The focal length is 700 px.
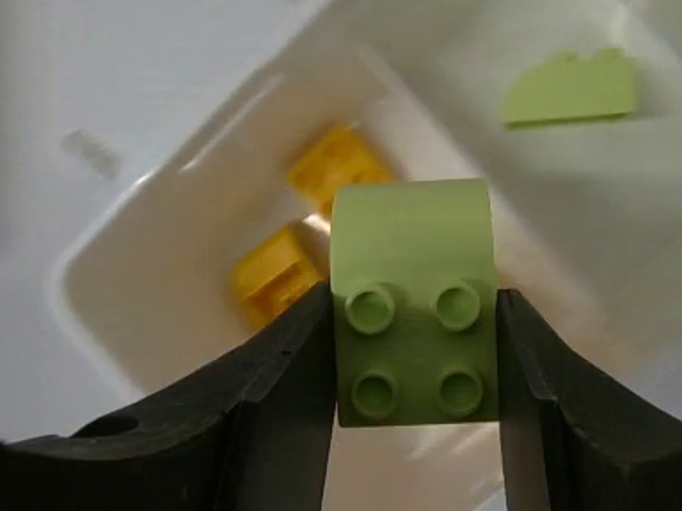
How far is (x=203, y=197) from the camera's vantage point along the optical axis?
0.829ft

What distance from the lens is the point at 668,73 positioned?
0.836 feet

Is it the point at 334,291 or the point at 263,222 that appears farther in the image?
the point at 263,222

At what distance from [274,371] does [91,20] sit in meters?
0.279

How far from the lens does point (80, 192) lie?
33.6 centimetres

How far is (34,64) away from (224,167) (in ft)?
0.486

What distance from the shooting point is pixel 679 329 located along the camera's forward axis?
7.03 inches

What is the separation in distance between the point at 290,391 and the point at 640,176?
0.208 metres

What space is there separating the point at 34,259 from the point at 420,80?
0.197 metres

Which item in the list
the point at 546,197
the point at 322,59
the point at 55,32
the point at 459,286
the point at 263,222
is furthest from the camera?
the point at 55,32

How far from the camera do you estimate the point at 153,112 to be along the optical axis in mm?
323

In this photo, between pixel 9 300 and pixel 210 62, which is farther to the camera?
pixel 9 300

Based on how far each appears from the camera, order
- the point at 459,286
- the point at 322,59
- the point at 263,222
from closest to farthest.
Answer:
the point at 459,286, the point at 322,59, the point at 263,222

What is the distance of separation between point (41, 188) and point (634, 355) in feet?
0.895

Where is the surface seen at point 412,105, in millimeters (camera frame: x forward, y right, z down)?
(276, 29, -60)

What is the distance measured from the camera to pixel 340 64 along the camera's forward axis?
234 millimetres

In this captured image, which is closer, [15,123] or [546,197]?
[546,197]

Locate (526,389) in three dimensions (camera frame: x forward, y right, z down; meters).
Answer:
(0.090, 0.024, 0.018)

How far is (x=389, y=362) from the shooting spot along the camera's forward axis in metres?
0.136

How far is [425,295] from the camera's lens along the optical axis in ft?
0.445

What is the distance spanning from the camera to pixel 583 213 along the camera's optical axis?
0.881 ft

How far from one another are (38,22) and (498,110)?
8.50 inches

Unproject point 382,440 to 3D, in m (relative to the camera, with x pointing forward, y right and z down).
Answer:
(0.298, 0.018, 0.078)
